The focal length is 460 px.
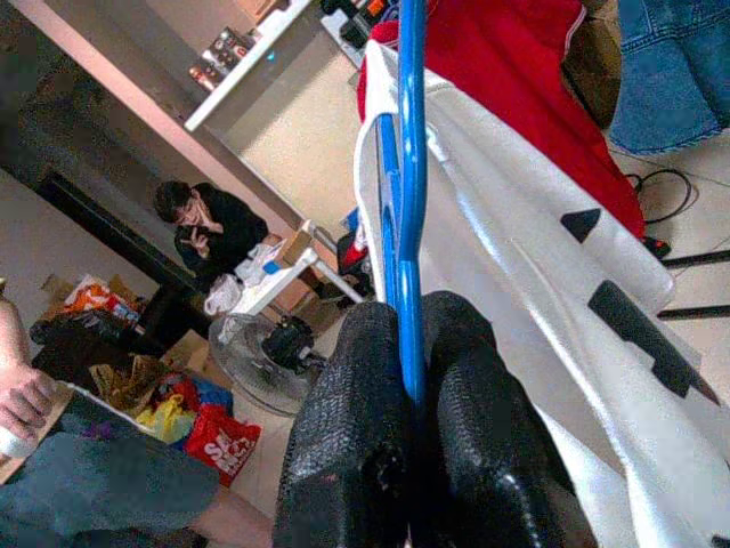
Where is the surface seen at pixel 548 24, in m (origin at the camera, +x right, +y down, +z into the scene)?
(0.316, -0.421, 0.789)

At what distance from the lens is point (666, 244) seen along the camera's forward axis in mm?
972

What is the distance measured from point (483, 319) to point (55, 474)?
102.1 cm

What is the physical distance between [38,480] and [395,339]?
102.6cm

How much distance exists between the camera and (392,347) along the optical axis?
7.2cm

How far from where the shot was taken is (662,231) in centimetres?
101.1

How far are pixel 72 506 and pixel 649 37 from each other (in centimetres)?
116.5

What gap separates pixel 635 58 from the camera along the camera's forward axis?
0.53 m

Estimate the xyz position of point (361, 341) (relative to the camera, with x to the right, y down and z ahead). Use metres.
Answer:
(-0.001, 0.012, 0.072)

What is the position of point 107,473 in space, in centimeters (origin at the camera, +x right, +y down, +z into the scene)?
(-49.7, 39.6, 87.4)

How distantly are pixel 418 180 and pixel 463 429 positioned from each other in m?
0.04

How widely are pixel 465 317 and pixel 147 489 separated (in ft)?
3.45

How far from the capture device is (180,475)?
0.97 m

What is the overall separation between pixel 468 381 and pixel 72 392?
1035mm

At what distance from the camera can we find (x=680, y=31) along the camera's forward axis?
51.2 centimetres

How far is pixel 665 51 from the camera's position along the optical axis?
1.703ft

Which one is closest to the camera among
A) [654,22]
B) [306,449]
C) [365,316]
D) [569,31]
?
[306,449]

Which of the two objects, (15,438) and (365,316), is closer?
(365,316)

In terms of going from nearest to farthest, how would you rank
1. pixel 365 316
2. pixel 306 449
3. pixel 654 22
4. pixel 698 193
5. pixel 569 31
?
pixel 306 449, pixel 365 316, pixel 654 22, pixel 569 31, pixel 698 193

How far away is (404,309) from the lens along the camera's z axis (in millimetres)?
71

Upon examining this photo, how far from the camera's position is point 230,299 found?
1732 mm

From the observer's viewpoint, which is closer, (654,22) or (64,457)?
(654,22)
